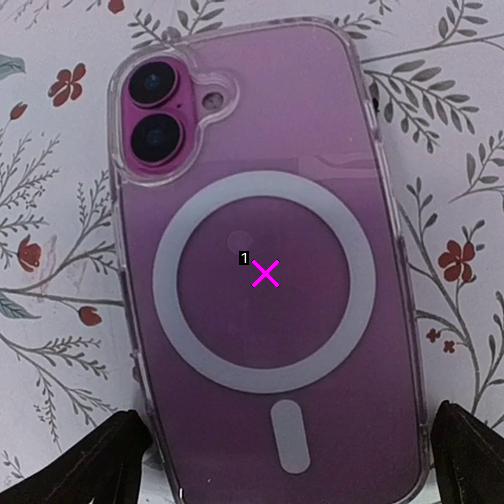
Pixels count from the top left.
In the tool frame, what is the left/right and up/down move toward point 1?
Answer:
Left: 6 mm and up: 40 mm
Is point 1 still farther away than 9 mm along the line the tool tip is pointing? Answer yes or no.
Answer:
Yes
